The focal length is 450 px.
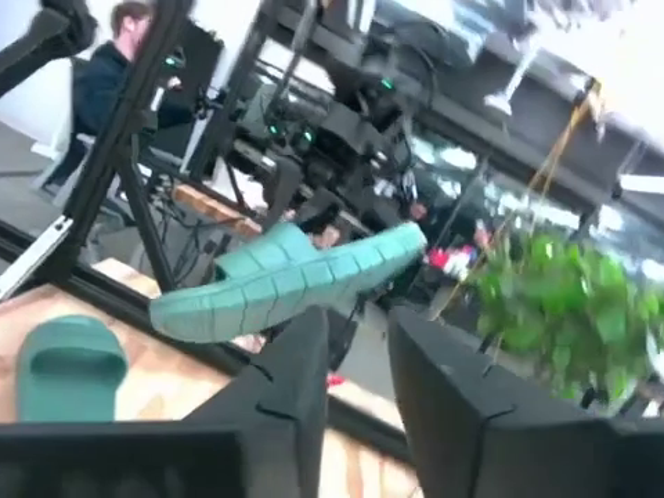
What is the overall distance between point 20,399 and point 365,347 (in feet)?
11.446

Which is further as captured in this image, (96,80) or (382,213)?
(96,80)

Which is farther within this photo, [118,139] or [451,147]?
[451,147]

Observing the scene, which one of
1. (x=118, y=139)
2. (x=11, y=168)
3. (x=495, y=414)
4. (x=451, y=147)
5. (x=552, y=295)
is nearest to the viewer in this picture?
(x=495, y=414)

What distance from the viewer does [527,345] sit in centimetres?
53.9

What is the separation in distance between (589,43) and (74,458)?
450.0 centimetres

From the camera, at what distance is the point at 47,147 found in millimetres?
3817

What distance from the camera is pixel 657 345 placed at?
482 mm

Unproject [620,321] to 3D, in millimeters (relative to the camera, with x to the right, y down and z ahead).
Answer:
(300, 75, 471)

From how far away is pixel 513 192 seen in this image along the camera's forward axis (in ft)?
14.523

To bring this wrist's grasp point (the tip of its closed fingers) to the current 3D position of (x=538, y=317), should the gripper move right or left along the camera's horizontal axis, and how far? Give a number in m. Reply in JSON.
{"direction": "right", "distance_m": 0.230}

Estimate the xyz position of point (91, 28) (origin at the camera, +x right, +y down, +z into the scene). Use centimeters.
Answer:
(-34.2, -31.4, 62.9)

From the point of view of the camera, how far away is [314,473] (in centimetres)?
8.3

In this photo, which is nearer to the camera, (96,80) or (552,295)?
(552,295)

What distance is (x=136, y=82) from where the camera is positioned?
0.608 metres

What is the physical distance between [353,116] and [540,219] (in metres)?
4.501

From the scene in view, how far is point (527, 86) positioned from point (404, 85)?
4.364 meters

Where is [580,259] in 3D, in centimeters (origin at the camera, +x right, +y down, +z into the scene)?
(28.2, 1.2, 51.4)

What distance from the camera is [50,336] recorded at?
1.597 ft

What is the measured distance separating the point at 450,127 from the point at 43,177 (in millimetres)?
3512

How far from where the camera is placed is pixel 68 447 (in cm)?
3.5

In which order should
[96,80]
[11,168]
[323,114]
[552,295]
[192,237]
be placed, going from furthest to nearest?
1. [11,168]
2. [96,80]
3. [192,237]
4. [552,295]
5. [323,114]

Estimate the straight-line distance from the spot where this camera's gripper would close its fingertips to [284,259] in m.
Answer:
0.273

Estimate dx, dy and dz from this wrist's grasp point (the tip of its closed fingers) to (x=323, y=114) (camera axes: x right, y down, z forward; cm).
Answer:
(-1.7, -14.3, 30.7)

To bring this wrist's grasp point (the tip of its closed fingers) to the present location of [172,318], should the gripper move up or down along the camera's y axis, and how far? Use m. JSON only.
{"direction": "down", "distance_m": 0.036}

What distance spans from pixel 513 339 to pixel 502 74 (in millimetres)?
4314

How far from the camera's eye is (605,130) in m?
4.191
